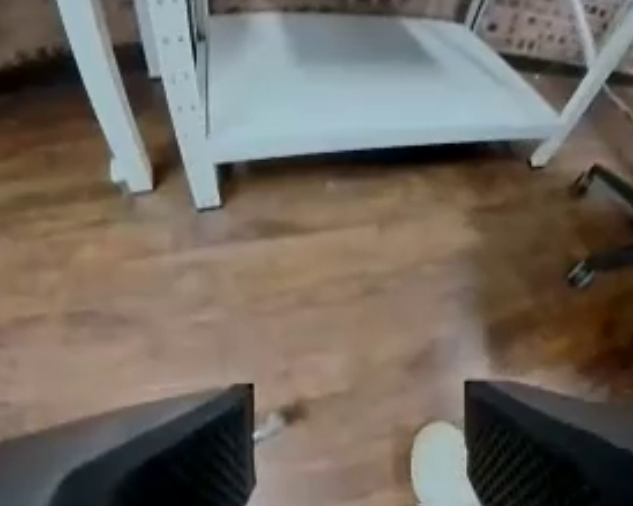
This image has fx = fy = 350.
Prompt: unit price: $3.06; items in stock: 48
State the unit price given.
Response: $3.06

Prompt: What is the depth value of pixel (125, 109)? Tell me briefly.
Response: The depth is 59.6 cm.

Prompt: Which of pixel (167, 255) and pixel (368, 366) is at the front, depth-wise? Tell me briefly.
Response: The closer one is pixel (368, 366).

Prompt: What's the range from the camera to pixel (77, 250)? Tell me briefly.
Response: Pixel (77, 250) sits about 67.8 cm away.

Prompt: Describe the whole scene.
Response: The camera looks down at a brown wood-look floor, with two dark gripper fingers at the bottom corners. A white metal frame with a low shelf stands near a wall at the back, and part of a black wheeled base shows at the right. A rounded white object and a small pale item lie near the gripper fingers.

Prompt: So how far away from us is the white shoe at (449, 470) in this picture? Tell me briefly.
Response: 46.3 cm from the camera.

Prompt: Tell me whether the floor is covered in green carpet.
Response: No, the floor is brown and looks like wood.

